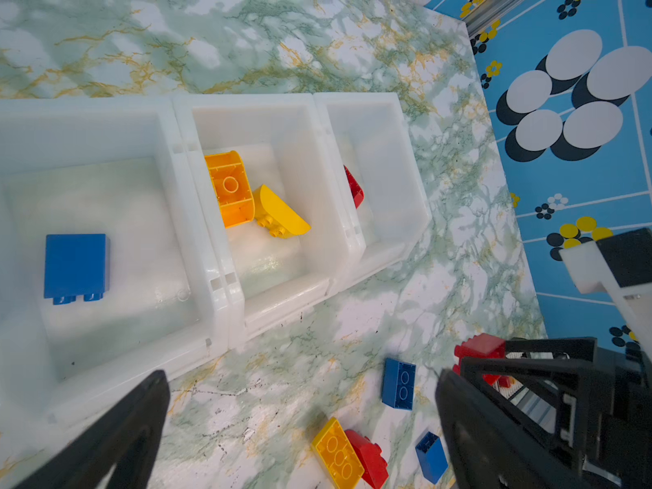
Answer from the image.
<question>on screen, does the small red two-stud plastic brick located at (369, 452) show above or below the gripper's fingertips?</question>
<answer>The small red two-stud plastic brick located at (369, 452) appears below the gripper's fingertips in the picture.</answer>
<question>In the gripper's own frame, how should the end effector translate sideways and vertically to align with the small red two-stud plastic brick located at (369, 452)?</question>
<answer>In the end effector's frame, pointing the fingers straight at the small red two-stud plastic brick located at (369, 452) calls for a shift of 71 mm to the right and 229 mm down.</answer>
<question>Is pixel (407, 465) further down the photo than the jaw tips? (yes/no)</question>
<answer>Yes.</answer>
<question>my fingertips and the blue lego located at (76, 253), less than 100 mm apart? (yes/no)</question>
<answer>no</answer>
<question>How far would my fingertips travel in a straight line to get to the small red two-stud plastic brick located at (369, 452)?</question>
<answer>Around 256 mm to the small red two-stud plastic brick located at (369, 452).</answer>
